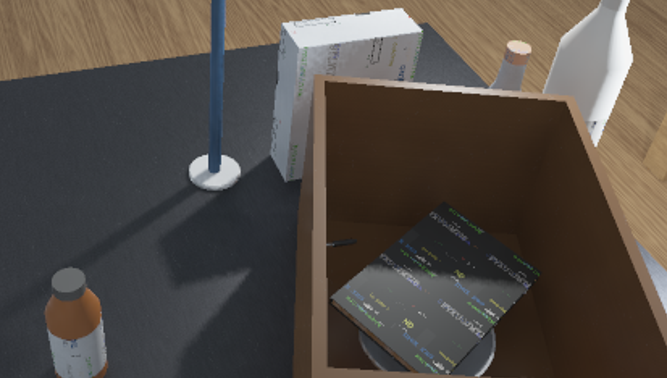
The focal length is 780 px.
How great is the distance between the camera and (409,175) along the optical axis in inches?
38.06

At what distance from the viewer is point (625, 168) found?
2.21 metres

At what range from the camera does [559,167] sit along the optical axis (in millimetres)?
902

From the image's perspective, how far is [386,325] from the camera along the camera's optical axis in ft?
2.67

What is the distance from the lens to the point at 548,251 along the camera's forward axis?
92.1cm

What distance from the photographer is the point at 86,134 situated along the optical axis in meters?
1.09

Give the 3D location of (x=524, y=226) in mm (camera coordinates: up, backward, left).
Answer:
(-48, -1011, -243)

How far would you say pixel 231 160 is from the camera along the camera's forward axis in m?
1.07

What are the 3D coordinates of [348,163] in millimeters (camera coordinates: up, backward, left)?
(31, -953, -18)

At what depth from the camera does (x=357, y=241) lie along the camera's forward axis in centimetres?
99.6

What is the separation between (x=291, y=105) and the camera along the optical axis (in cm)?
98.6
